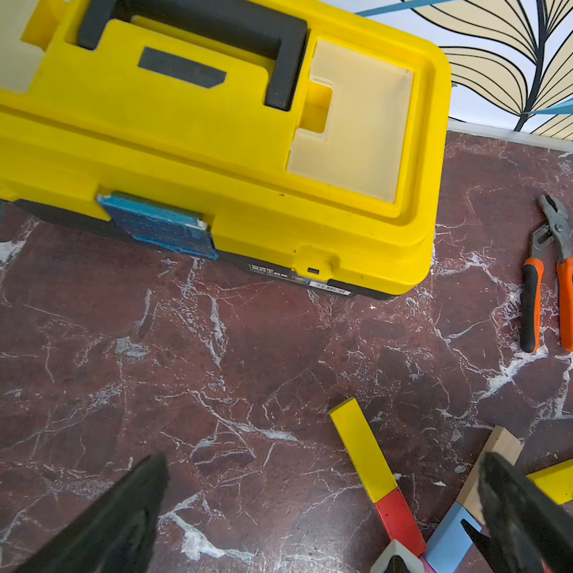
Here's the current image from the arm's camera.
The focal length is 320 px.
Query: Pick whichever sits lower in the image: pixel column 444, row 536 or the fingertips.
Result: pixel column 444, row 536
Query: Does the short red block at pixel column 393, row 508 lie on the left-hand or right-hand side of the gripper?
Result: right
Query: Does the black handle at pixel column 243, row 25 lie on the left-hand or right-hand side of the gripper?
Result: left
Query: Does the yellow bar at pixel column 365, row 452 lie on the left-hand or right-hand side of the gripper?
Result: right
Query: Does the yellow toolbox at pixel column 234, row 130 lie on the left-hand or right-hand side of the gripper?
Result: left
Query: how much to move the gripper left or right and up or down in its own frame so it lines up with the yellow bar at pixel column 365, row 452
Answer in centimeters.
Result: 4.4 right and 19.7 down
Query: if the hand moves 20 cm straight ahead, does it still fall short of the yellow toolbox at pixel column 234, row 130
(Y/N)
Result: N
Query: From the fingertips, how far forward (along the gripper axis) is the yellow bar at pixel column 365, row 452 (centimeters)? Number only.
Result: 15.4
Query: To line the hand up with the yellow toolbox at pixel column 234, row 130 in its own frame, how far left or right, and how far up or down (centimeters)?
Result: 5.1 left and 7.9 up
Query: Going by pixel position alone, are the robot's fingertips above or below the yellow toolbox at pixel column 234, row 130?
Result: below
